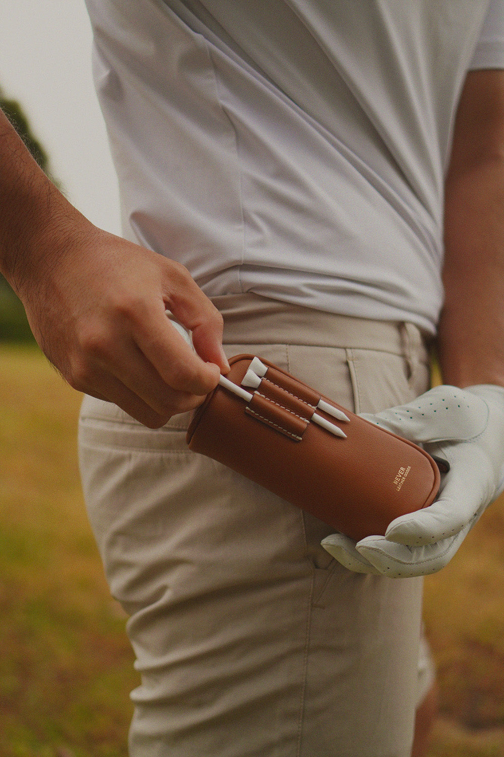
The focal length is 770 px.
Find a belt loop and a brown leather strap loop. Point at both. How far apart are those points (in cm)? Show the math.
Belt loop: at (408, 345), depth ≈ 60.3 cm
Brown leather strap loop: at (276, 416), depth ≈ 50.5 cm
Offset in the image plane ≈ 11.9 cm
Depth offset = 60.3 − 50.5 = 9.8 cm
Straight-line distance = √(offset in the image plane² + depth offset²) = √(11.9² + 9.8²) = 15.4 cm
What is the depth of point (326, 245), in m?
0.56
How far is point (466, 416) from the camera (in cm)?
57.1
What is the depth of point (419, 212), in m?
0.62
